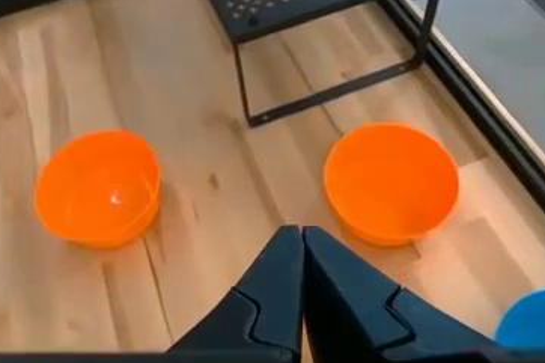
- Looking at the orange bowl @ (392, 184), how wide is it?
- 11.5 cm.
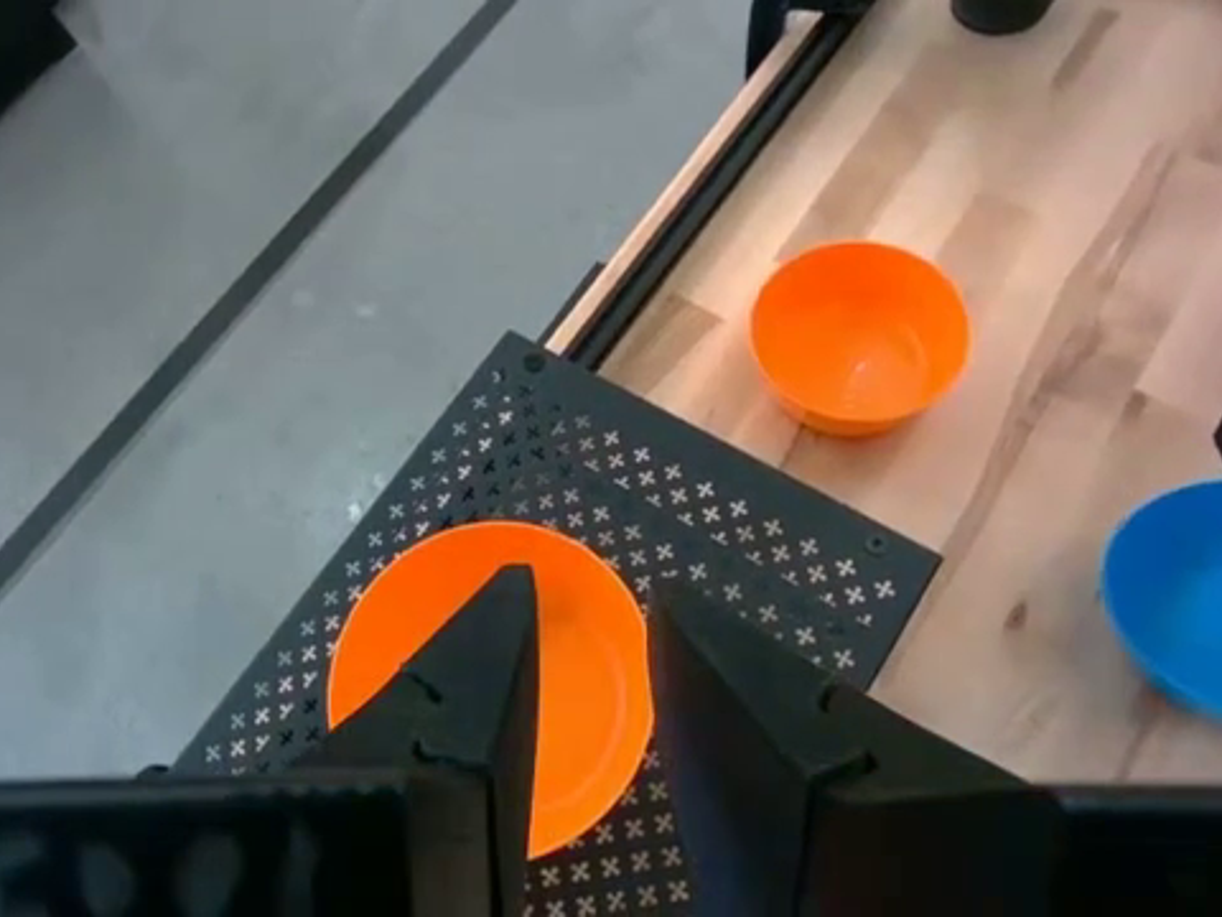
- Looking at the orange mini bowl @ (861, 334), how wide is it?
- 11.3 cm.
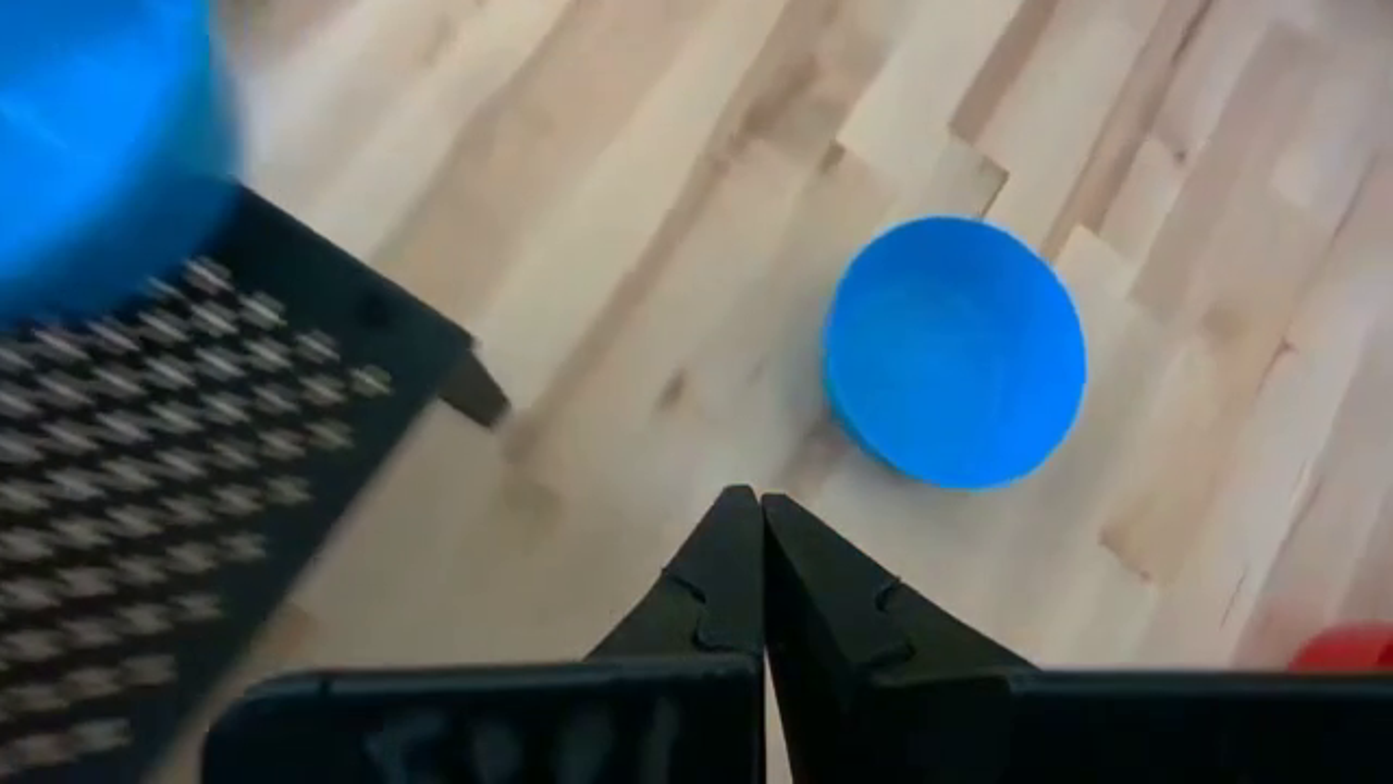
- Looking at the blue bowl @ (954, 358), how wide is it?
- 11.7 cm.
